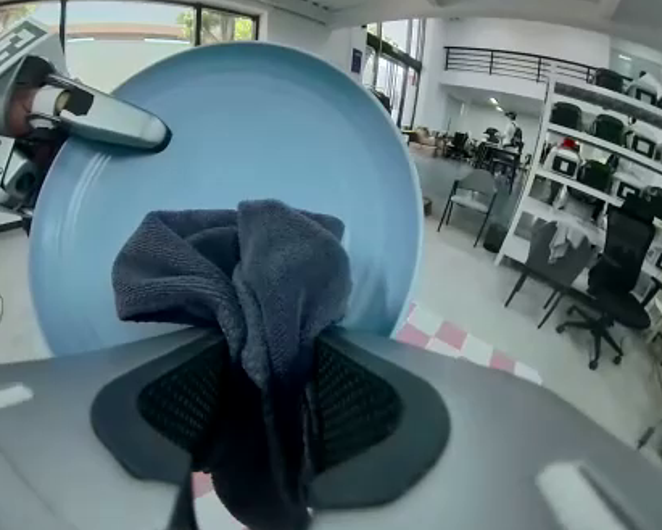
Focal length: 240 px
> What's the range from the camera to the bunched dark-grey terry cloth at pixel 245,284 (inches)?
3.8
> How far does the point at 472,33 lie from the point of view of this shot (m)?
3.718
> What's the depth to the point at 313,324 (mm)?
104
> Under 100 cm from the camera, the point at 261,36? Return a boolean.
False
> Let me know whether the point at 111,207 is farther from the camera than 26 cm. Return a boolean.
False
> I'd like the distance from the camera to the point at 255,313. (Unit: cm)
9.5
